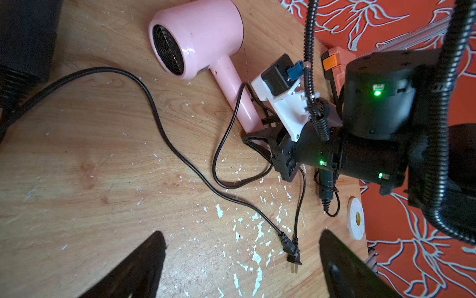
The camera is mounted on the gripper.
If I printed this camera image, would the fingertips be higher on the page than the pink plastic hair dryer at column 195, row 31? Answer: No.
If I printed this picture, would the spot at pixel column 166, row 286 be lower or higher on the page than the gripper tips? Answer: In the picture, the spot at pixel column 166, row 286 appears lower than the gripper tips.
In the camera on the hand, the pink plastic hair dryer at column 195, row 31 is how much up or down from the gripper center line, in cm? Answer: Shift 11.0 centimetres up to line up.
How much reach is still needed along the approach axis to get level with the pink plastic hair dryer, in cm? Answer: It's 16.9 centimetres.
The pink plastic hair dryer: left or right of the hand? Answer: Should be left.
